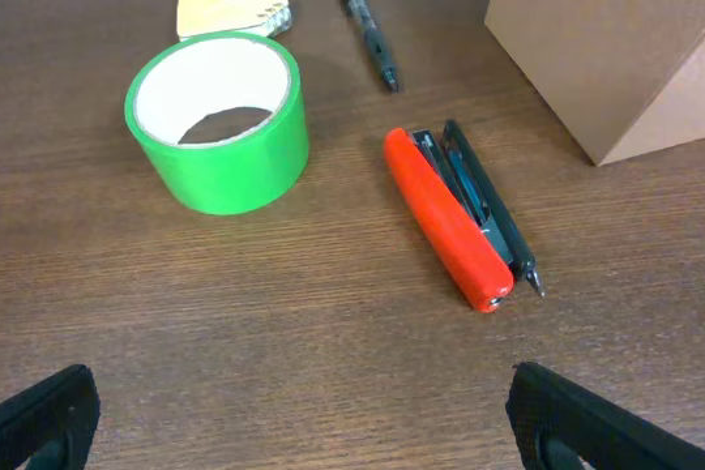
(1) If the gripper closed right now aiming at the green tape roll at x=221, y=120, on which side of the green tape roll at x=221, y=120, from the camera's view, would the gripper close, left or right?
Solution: Right
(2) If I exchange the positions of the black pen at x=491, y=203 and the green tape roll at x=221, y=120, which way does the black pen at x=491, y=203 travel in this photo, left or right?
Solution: Left
